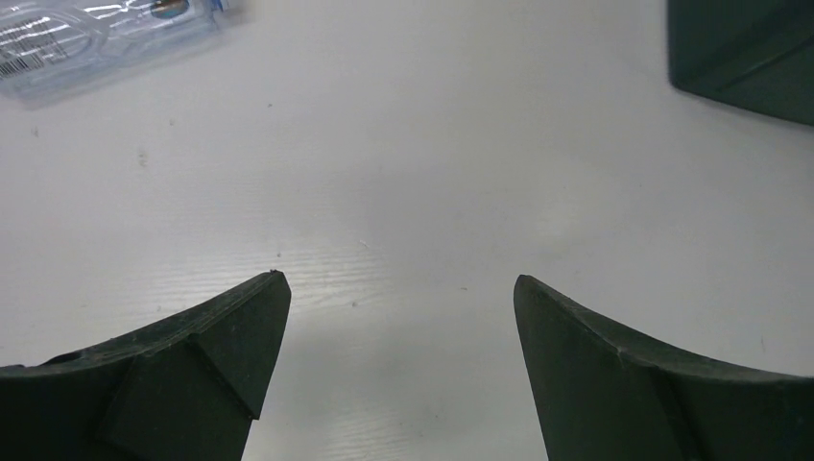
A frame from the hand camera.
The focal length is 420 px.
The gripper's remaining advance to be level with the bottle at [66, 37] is 192 millimeters.
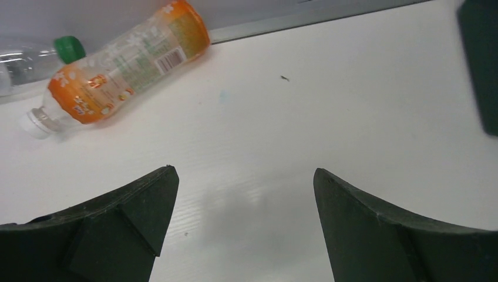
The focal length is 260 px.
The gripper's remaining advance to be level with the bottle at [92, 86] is 122 millimeters.
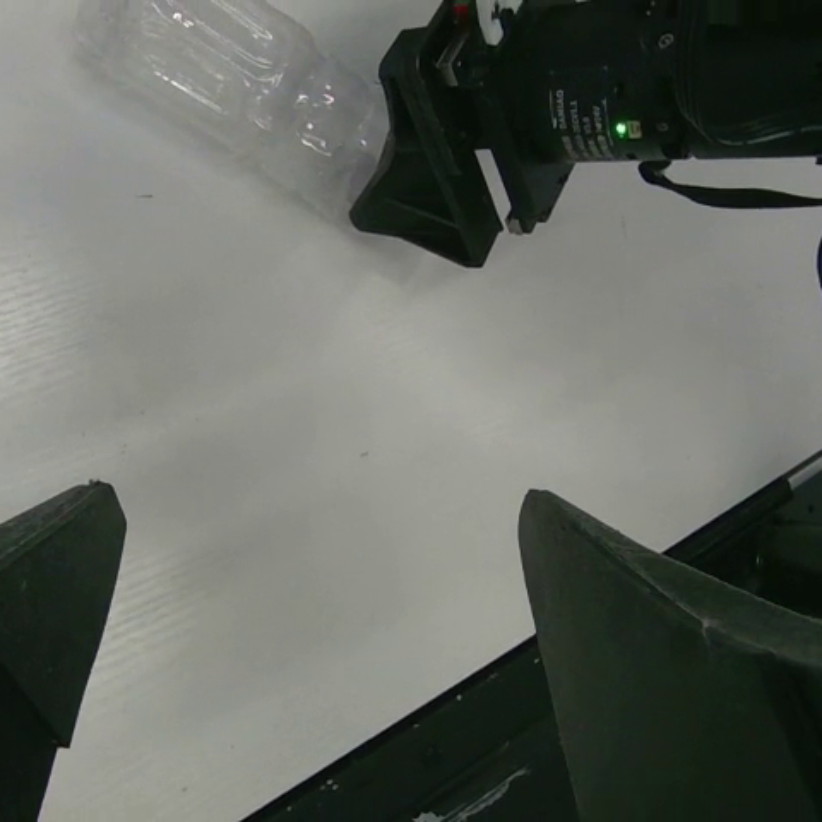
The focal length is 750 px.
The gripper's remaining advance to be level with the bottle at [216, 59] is 288 millimeters.
